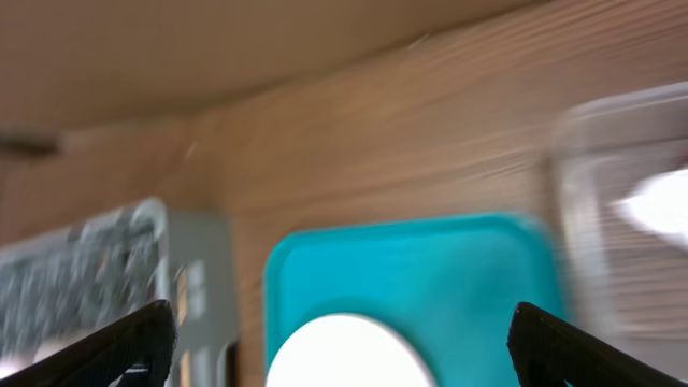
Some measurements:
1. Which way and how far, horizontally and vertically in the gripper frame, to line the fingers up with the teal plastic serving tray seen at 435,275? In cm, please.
Right 9.3 cm; down 14.8 cm.
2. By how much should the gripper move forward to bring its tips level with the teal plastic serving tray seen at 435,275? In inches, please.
8.3 in.
